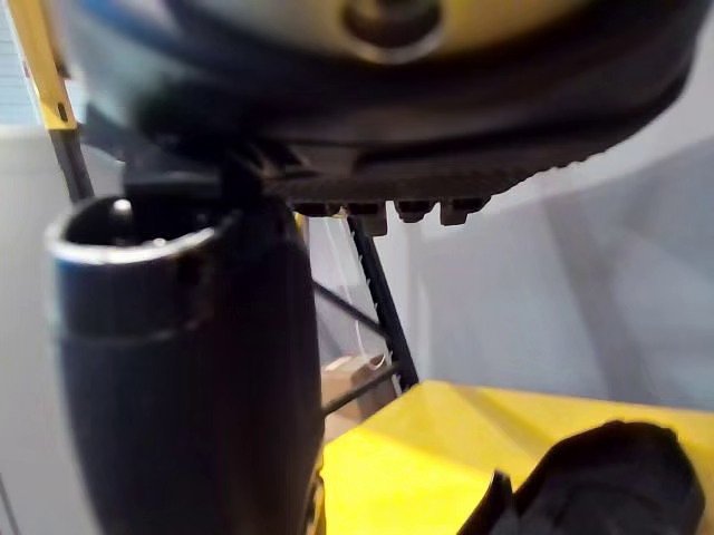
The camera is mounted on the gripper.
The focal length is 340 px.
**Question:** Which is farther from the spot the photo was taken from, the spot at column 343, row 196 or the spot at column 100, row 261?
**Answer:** the spot at column 343, row 196

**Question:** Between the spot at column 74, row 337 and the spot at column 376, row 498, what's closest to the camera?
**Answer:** the spot at column 74, row 337

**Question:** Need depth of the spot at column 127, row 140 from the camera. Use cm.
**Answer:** 5.2 cm

